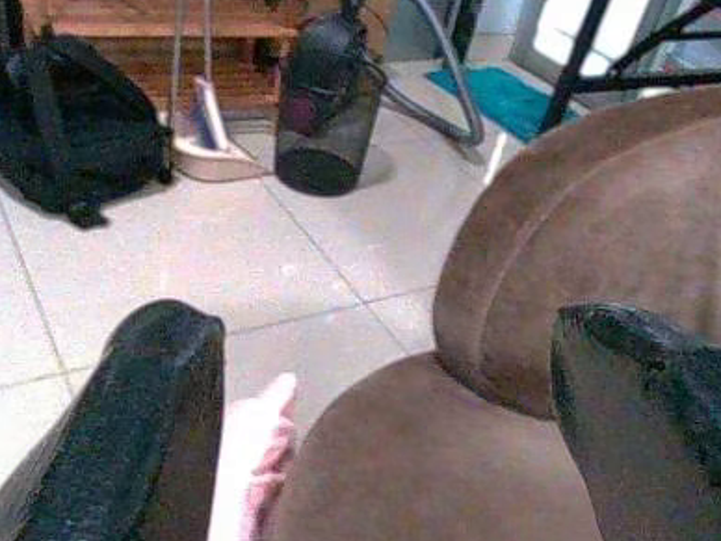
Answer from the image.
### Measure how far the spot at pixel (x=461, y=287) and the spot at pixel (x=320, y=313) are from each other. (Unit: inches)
around 26.2 inches

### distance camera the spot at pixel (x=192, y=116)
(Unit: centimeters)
around 159.4 centimeters

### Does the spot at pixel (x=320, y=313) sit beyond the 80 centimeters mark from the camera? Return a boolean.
true

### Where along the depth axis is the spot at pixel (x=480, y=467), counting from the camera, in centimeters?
around 62.6 centimeters

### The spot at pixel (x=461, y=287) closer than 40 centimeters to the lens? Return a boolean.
false

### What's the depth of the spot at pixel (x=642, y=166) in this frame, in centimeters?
around 63.7 centimeters

